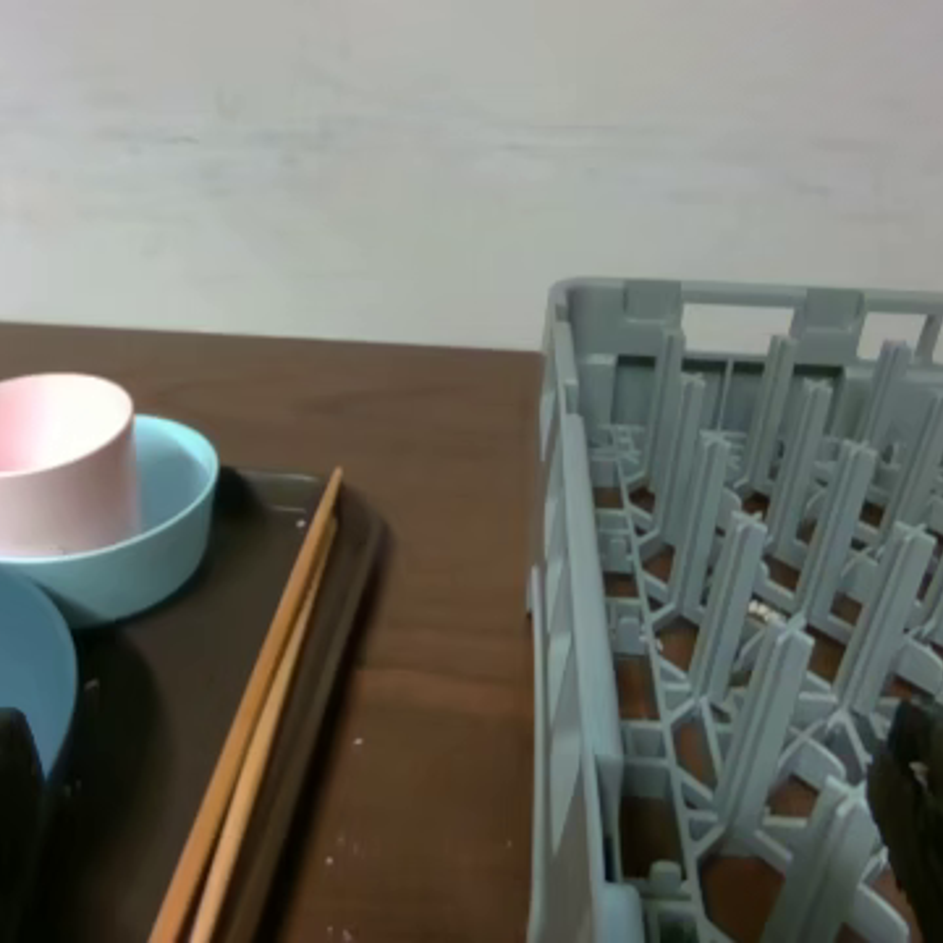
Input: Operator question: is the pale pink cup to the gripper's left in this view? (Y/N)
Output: Y
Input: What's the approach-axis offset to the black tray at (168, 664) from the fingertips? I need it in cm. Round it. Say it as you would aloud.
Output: twenty centimetres
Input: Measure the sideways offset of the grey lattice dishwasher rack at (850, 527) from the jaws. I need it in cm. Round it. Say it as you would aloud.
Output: right: sixteen centimetres
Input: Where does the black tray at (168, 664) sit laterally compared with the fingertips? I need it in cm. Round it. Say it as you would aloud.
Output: left: eleven centimetres
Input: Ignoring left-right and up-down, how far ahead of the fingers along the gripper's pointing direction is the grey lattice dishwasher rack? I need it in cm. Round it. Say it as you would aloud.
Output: twenty-two centimetres
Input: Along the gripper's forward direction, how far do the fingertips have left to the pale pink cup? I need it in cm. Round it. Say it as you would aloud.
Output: twenty-five centimetres
